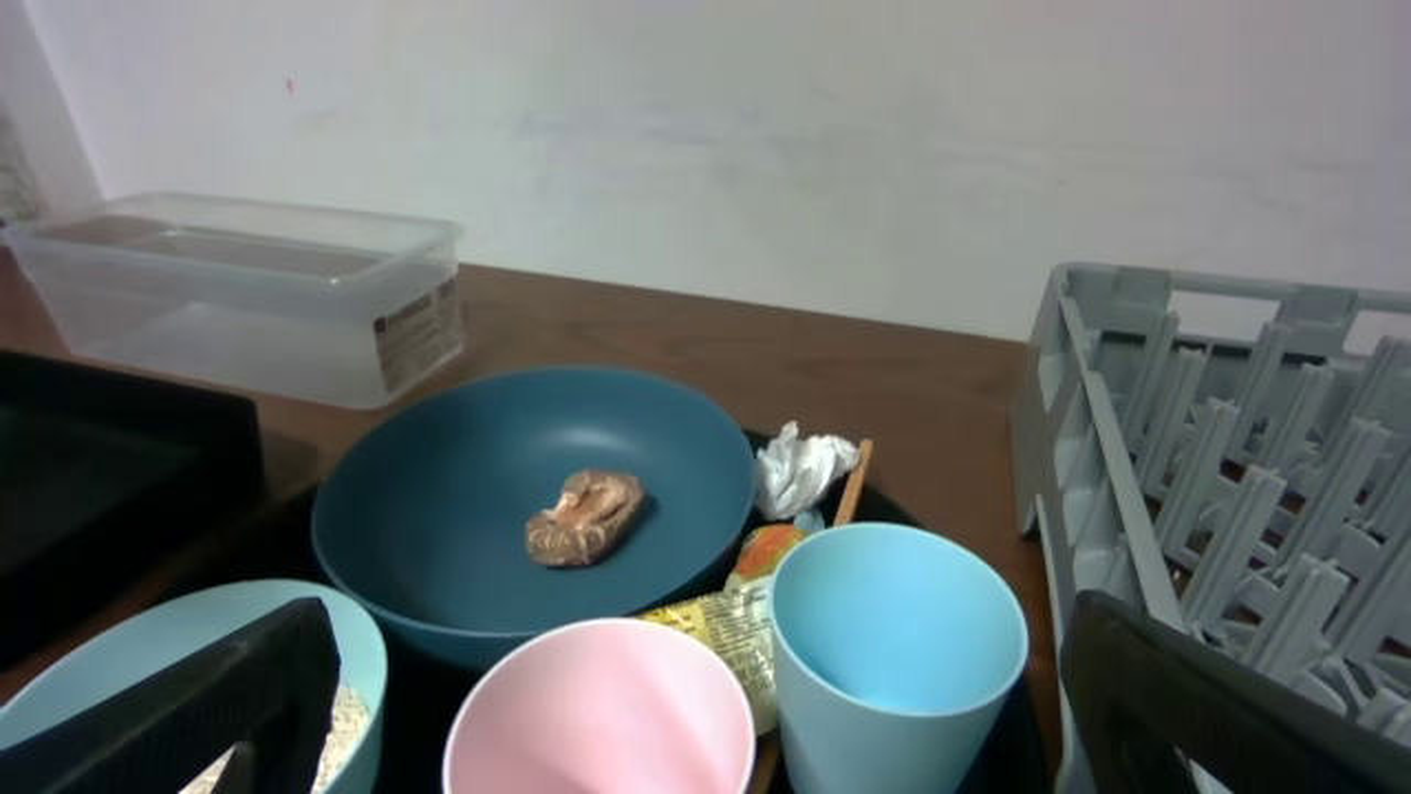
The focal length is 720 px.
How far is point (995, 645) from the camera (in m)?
0.21
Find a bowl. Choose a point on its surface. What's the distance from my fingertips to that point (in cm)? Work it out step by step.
Where the fingertips would meet: pixel (697, 656), depth ≈ 9.5 cm
Bowl: pixel (437, 486), depth ≈ 38.1 cm
Forward = object depth - fingertip depth = 38.1 - 9.5 = 28.6 cm
Right of the fingertips ≈ -13.9 cm
Down from the fingertips ≈ 1.5 cm
Total distance = √(forward² + right² + down²) = √(28.6² + (-13.9)² + 1.5²) = 31.8 cm
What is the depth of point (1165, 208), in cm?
50.3
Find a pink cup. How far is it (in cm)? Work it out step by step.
Pixel: (605, 713)
Edges: (461, 705), (748, 705)
Apparent span = 748 - 461 = 287 px
True span ≈ 7.9 cm
Distance = focal length × true span / apparent span = 720 × 7.9 / 287 = 19.8 cm
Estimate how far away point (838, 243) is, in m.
0.60
